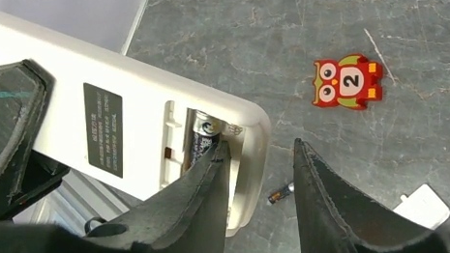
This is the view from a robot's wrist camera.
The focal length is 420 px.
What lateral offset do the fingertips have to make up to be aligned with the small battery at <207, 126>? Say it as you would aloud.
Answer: left two centimetres
